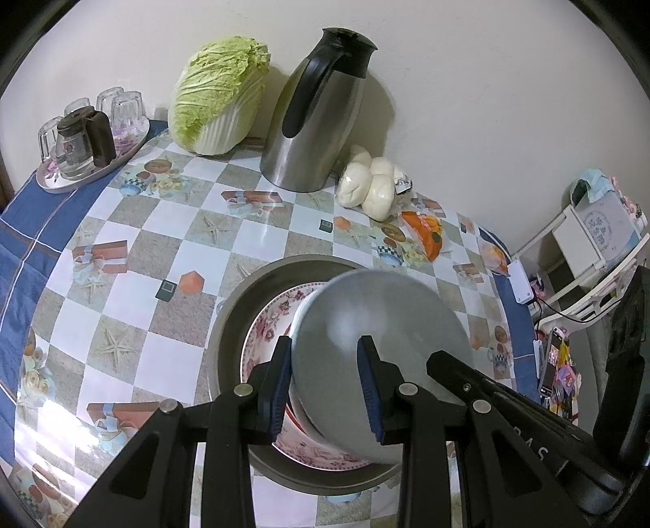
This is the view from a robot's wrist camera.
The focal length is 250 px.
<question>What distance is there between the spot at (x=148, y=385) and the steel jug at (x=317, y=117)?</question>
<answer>15.3 in</answer>
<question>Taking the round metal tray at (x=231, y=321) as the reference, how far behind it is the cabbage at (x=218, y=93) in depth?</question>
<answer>2.3 in</answer>
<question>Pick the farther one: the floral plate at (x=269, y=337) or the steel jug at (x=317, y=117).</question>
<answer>the steel jug</answer>
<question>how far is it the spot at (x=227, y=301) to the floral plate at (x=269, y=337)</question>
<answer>2.0 in</answer>
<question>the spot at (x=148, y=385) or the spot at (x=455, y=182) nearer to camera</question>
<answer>the spot at (x=148, y=385)</answer>
